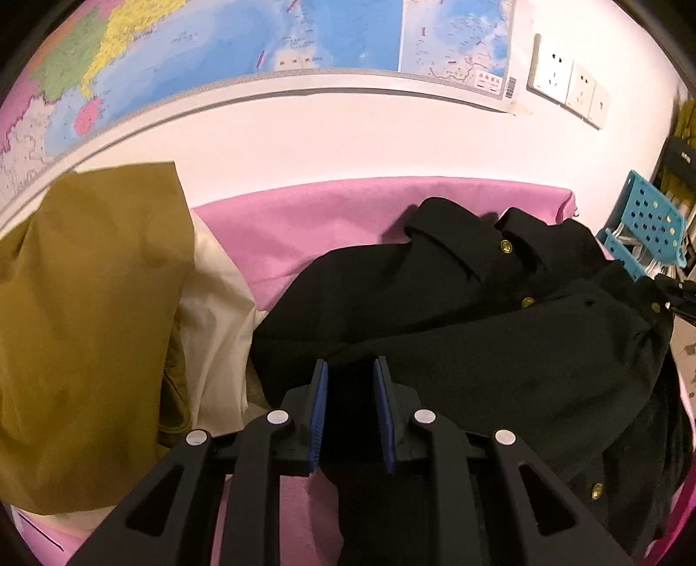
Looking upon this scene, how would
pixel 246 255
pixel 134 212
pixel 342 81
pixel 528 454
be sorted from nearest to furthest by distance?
pixel 528 454 < pixel 134 212 < pixel 342 81 < pixel 246 255

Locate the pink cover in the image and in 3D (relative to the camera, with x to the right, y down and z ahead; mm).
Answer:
[326, 226], at (-24, -77, 276)

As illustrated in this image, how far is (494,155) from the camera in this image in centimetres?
26.6

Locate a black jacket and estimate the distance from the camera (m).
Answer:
[479,340], 0.144 m

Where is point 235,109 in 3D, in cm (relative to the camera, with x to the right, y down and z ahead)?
(-9.9, -16.7, 17.5)

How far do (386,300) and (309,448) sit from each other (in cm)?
13.7

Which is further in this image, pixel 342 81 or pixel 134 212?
pixel 342 81

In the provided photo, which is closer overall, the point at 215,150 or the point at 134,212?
the point at 134,212

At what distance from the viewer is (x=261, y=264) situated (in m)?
0.274

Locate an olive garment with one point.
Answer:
(86,327)

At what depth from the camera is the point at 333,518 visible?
11.6 cm

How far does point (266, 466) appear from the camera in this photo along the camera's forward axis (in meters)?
0.056

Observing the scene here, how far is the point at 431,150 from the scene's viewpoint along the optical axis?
0.261 metres

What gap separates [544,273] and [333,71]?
0.276 meters

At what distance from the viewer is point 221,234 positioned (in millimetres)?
244

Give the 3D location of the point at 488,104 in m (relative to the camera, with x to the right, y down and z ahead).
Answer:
(0.158, -0.220, 0.212)

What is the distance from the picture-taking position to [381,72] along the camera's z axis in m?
0.188

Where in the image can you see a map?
[218, 52]

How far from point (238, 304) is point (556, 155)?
477 millimetres

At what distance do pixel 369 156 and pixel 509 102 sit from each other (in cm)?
19.0

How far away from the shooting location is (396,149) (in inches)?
10.15
